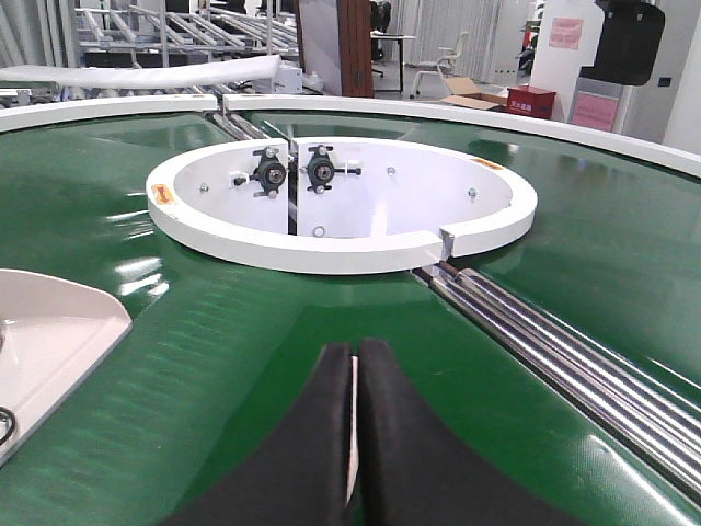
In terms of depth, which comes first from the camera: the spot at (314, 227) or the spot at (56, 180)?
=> Between the spot at (314, 227) and the spot at (56, 180), the one that comes first in depth is the spot at (56, 180).
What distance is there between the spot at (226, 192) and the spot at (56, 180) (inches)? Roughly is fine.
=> The actual distance between the spot at (226, 192) and the spot at (56, 180) is close to 11 inches.
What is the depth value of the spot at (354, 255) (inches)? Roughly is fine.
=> Looking through the camera, the spot at (354, 255) is about 26 inches away.
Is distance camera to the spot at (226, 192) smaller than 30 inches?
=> nope
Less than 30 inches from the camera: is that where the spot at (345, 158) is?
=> nope
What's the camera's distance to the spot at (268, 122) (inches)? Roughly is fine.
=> Measured from the camera, the spot at (268, 122) is 59 inches away.
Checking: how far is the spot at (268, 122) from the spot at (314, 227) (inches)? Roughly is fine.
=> The straight-line distance between the spot at (268, 122) and the spot at (314, 227) is 17 inches.
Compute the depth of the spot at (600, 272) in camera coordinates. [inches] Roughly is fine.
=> The distance from the camera to the spot at (600, 272) is 29 inches.
